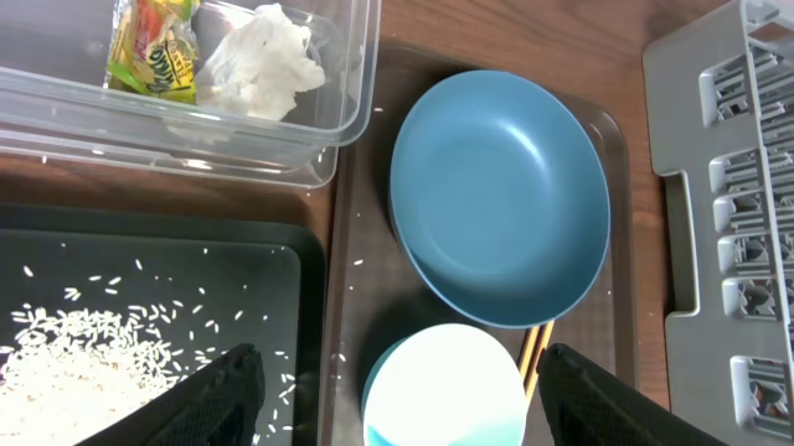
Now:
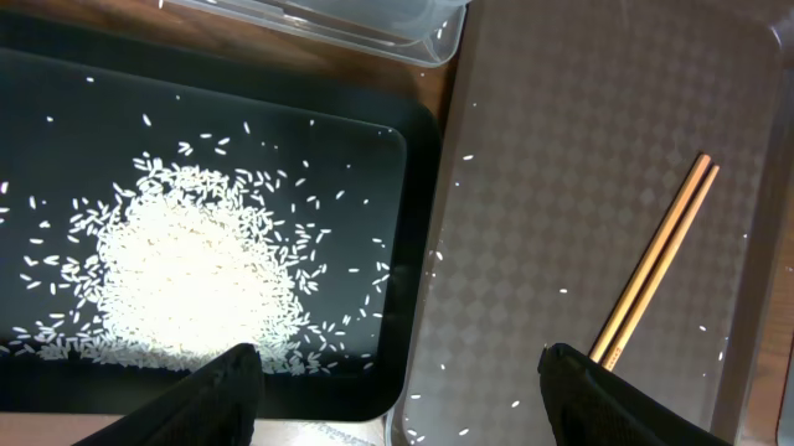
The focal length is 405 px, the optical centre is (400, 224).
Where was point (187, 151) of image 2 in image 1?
[75, 296]
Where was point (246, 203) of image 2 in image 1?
[141, 339]
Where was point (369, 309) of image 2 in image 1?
[278, 423]
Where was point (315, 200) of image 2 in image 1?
[214, 324]
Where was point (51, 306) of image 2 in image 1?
out of view
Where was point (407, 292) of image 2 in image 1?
[314, 399]
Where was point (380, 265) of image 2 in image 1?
[285, 377]
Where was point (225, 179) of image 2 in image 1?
[117, 317]
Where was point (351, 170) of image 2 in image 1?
[248, 290]
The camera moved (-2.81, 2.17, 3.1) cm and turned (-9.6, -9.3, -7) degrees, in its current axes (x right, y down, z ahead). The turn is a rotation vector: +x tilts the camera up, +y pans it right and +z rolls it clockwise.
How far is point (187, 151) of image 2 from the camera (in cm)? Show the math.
Same point in image 1: (75, 296)
Lens distortion: small
Without the rotation = (75, 296) rotated by (9.6, 9.3, 7) degrees = (172, 192)
Disparity in y = 192 − 151 = 41 px
Pixels from centre = 192 − 224 = -32 px
Depth = (focal length × move down − pixels from centre × move ahead) / disparity = (405 × 2.17 − (-32) × 3.1) / 41 = (878.85 − (-99.2)) / 41 = 978.05 / 41 = 23.9 cm
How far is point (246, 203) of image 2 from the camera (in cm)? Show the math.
Same point in image 1: (141, 339)
Lens distortion: small
Without the rotation = (141, 339) rotated by (9.6, 9.3, 7) degrees = (224, 237)
Disparity in y = 237 − 203 = 34 px
Pixels from centre = 237 − 224 = 13 px
Depth = (focal length × move down − pixels from centre × move ahead) / disparity = (405 × 2.17 − 13 × 3.1) / 34 = (878.85 − 40.3) / 34 = 838.55 / 34 = 24.7 cm
